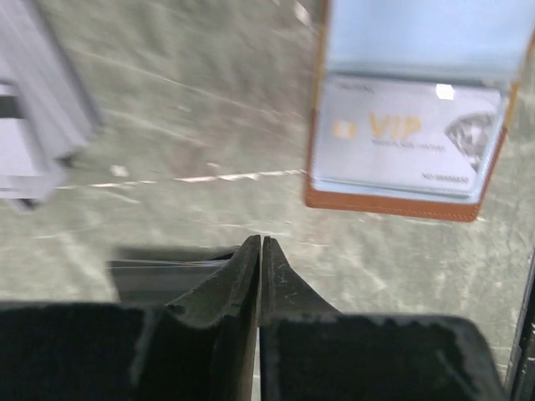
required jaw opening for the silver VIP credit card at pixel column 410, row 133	6.1 cm
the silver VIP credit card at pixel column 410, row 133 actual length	9.8 cm
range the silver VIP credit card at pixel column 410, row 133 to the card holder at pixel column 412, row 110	1.2 cm
